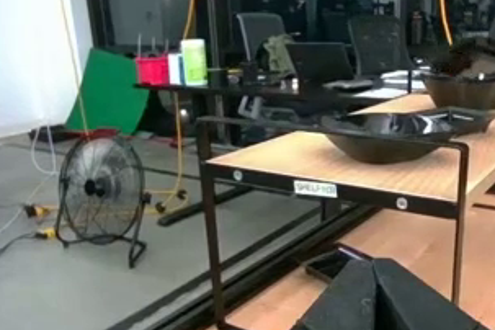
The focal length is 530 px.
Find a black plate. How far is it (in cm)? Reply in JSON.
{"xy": [353, 146], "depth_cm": 38.5}
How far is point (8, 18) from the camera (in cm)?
428.1
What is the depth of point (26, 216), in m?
3.433
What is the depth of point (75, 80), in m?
4.879
